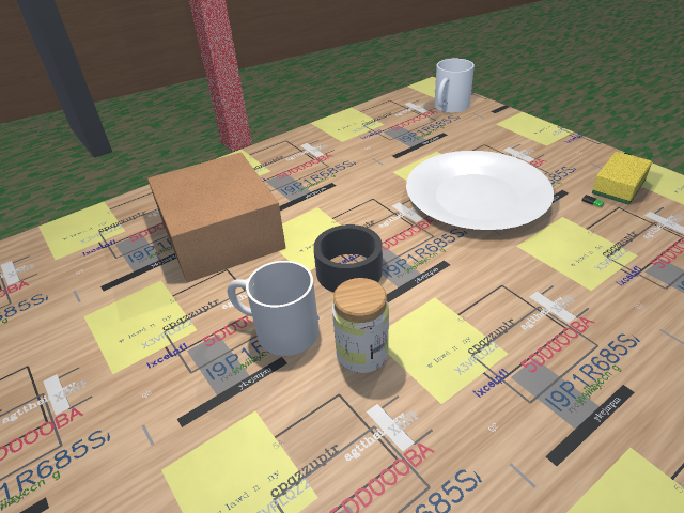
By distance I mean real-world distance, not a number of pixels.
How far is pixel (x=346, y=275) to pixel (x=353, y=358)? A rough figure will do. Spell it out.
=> Thirteen centimetres.
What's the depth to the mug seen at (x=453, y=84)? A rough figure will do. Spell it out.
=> One hundred six centimetres.
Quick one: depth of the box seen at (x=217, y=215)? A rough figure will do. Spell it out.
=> Seventy-one centimetres.
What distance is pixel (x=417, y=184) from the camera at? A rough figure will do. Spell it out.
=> Eighty-seven centimetres.
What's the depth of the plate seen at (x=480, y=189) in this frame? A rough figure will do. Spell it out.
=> Eighty-seven centimetres.
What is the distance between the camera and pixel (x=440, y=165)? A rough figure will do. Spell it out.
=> Ninety-one centimetres.
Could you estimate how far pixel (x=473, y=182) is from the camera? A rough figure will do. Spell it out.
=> Eighty-nine centimetres.
